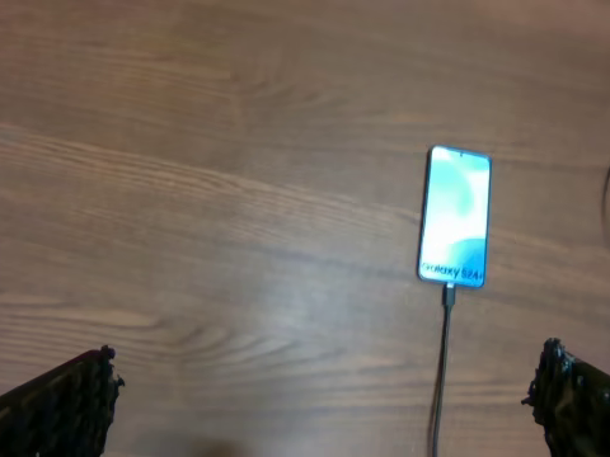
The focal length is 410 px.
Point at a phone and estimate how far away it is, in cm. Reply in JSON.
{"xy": [459, 169], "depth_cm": 47.7}
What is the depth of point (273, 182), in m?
0.45
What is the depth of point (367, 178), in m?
0.47
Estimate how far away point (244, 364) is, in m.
0.40
